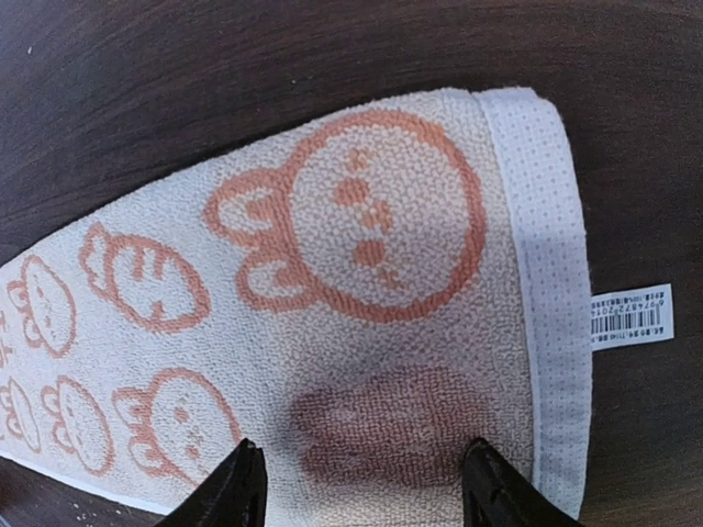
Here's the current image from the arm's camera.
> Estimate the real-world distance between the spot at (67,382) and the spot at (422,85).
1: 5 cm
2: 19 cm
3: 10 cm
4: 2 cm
2: 19 cm
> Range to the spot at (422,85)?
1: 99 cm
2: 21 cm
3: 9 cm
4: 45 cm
3: 9 cm
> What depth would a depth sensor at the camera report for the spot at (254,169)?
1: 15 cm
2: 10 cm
2: 10 cm
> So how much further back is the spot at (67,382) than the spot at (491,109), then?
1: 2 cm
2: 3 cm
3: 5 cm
3: 5 cm
